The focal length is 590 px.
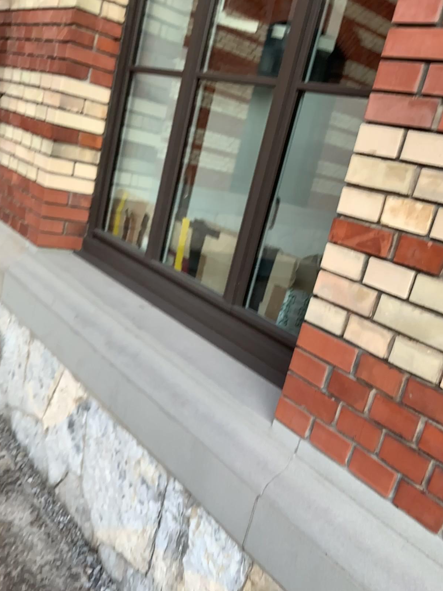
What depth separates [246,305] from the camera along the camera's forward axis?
212cm

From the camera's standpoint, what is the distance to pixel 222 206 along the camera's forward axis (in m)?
2.95

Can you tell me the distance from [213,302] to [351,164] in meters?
0.90

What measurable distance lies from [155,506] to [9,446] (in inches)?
43.7

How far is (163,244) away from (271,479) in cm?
134

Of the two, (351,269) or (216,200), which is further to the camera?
(216,200)

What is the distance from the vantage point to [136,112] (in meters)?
2.92

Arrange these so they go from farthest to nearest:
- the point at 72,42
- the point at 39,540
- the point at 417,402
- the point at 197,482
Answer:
the point at 72,42 > the point at 39,540 > the point at 197,482 > the point at 417,402

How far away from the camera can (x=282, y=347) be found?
194cm

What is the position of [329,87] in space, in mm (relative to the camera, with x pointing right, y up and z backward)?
(330, 635, -1809)

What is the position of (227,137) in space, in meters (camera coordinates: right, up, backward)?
(0.03, 0.79, -2.94)

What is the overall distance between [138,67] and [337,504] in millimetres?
2134

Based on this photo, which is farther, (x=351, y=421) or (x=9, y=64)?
(x=9, y=64)

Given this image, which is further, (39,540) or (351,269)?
(39,540)

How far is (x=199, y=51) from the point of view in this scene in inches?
91.8

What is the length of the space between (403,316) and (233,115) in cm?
192

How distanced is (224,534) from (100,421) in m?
0.71

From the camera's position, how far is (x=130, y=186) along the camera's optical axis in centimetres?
307

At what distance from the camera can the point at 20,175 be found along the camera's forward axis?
3005 millimetres

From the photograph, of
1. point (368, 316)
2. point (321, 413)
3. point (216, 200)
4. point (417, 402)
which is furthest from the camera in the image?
point (216, 200)

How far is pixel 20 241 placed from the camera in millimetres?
3016

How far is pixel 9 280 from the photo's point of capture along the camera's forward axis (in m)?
2.83

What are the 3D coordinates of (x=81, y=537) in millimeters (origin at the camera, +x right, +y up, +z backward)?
(-518, -893, -2162)
